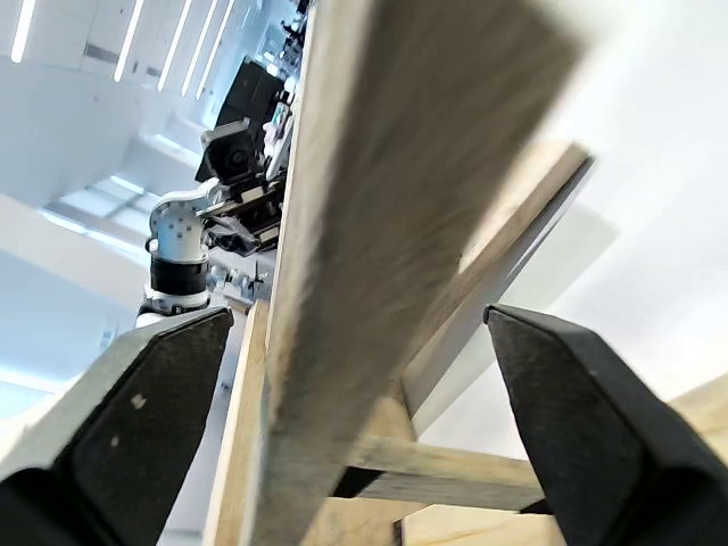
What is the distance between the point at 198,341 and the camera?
81 mm

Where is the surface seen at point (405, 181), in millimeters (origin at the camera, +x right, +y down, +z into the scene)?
(6, -16, 51)

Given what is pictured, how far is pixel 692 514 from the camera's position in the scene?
43 mm

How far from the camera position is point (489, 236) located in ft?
0.902

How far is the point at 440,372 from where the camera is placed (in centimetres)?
28.9

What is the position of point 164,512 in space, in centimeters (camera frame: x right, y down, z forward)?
(-3.8, 4.2, 6.6)

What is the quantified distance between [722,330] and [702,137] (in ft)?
0.351

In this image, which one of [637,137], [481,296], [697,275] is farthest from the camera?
[481,296]

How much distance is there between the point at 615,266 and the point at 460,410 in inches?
5.43

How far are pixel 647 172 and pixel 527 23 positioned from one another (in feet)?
0.728

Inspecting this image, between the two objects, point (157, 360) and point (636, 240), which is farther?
point (636, 240)

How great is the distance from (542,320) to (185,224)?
1.243 feet

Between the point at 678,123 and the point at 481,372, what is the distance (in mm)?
189

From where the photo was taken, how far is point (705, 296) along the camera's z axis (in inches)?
6.21

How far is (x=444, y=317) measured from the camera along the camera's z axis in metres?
0.303

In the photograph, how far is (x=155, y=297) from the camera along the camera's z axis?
0.394 meters

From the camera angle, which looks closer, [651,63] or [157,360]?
[157,360]

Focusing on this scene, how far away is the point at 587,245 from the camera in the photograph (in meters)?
0.216

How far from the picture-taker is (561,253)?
0.230 meters

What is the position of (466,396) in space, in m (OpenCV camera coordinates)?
(0.078, 0.076, 0.255)

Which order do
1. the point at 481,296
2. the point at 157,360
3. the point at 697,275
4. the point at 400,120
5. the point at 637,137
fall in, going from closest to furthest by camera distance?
the point at 400,120 → the point at 157,360 → the point at 697,275 → the point at 637,137 → the point at 481,296

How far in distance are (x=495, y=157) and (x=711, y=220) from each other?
0.627ft
